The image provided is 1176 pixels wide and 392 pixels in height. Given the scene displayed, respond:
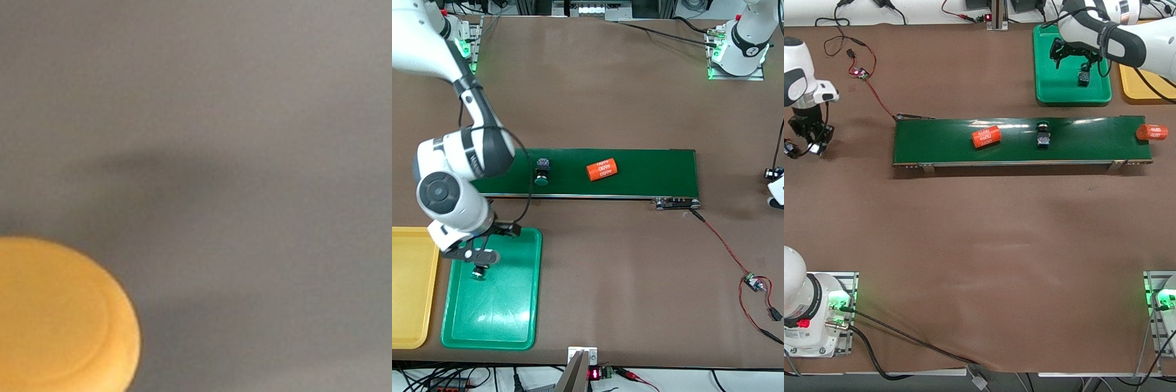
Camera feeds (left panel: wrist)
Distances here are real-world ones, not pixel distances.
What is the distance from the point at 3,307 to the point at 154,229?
0.053m

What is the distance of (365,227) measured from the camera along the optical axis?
0.171 meters

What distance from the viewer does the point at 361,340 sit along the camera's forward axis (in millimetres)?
187

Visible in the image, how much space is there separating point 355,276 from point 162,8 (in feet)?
0.249

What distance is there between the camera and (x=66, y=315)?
122 millimetres

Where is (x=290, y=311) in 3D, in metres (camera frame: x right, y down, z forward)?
(0.021, 0.026, 0.181)

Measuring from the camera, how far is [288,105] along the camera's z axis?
155 mm

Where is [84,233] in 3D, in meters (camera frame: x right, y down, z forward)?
(-0.025, 0.008, 0.166)

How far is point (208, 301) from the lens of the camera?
0.178m

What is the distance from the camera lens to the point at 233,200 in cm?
16.5

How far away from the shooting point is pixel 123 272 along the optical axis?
0.172 meters

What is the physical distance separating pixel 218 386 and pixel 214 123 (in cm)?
7.1

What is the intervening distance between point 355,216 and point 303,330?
3.2cm

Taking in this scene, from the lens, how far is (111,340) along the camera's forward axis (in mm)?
121

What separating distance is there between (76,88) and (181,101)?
21 millimetres

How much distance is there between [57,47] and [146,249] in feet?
0.166

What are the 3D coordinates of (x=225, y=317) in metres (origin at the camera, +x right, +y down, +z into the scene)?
(0.006, 0.028, 0.181)

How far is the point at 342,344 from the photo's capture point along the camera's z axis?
0.614 ft
